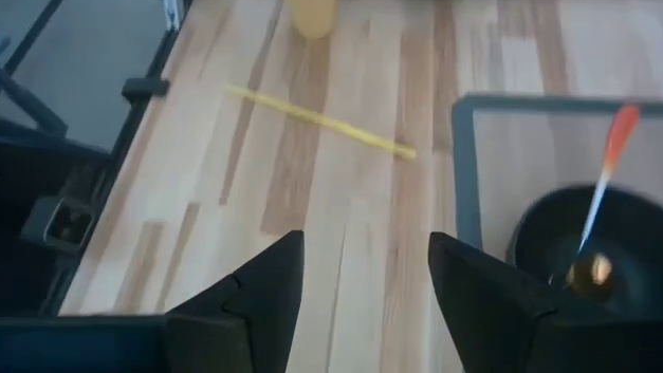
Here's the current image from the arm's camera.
Prompt: Is the point at (216, 292) farther from the camera than the orange-handled utensil at (607, 175), or is it the other way around?
a. the orange-handled utensil at (607, 175)
b. the point at (216, 292)
Response: a. the orange-handled utensil at (607, 175)

Prompt: The point at (500, 231) closer than 260 mm to the lens?
a. Yes
b. No
Response: b. No

Prompt: Report the depth value at the point at (307, 165).
a. 235 mm
b. 651 mm
c. 391 mm
d. 141 mm
Response: c. 391 mm

Prompt: How distant is the point at (500, 231) from the orange-handled utensil at (607, 175)?
a. 103 mm
b. 190 mm
Response: a. 103 mm

Prompt: From this vantage point, how far off is the point at (502, 90)?
a. 413 mm
b. 1210 mm
c. 707 mm
d. 2071 mm
Response: a. 413 mm

Prompt: What's the z-distance of the point at (92, 212) from the camera?
a. 633 mm
b. 385 mm
Response: b. 385 mm

